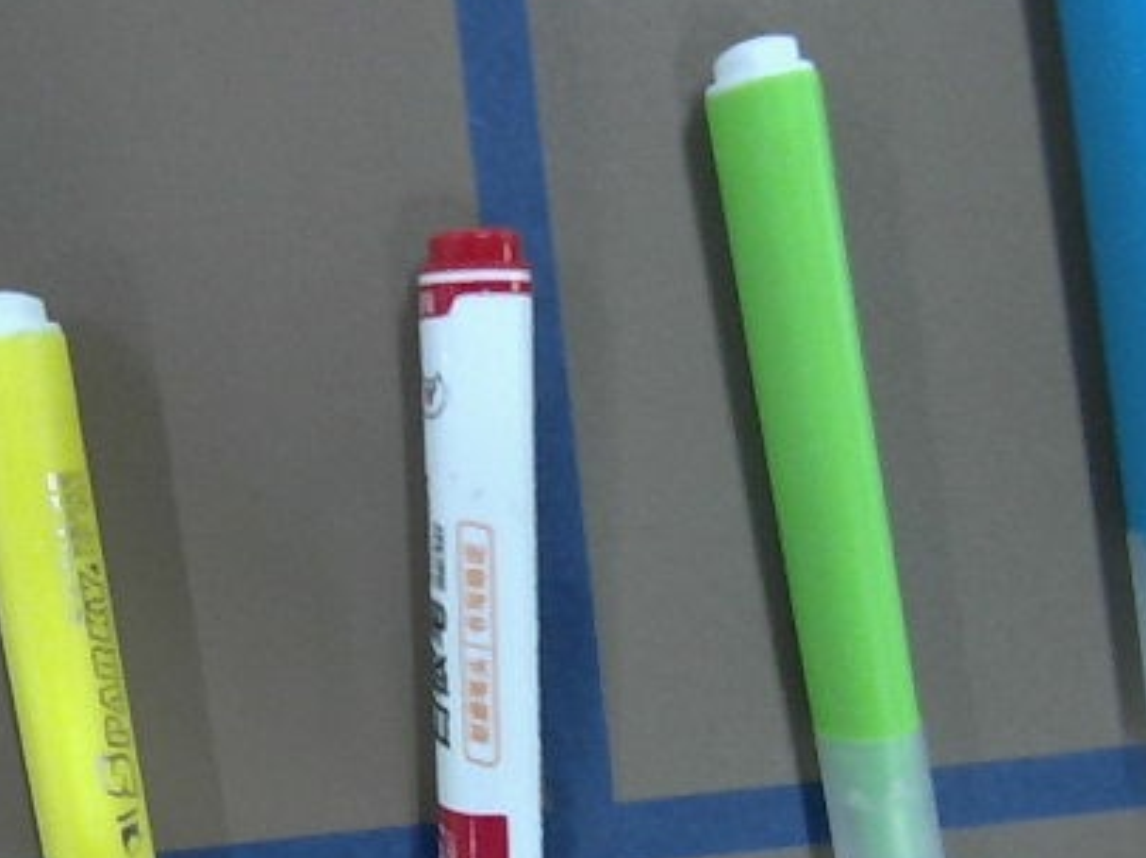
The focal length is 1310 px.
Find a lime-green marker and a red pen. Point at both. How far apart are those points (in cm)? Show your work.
Lime-green marker: pixel (765, 100), depth: about 17.3 cm
Red pen: pixel (476, 281), depth: about 17.5 cm
Gap across the image: about 4.5 cm
Depth gap = 17.5 - 17.3 = 0.2 cm
Distance = sqrt(gap across the image^2 + depth gap^2) = sqrt(4.5^2 + 0.2^2) = 4.5 cm
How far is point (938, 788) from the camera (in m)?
0.20
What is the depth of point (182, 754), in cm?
19.8
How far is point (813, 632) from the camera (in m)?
0.19
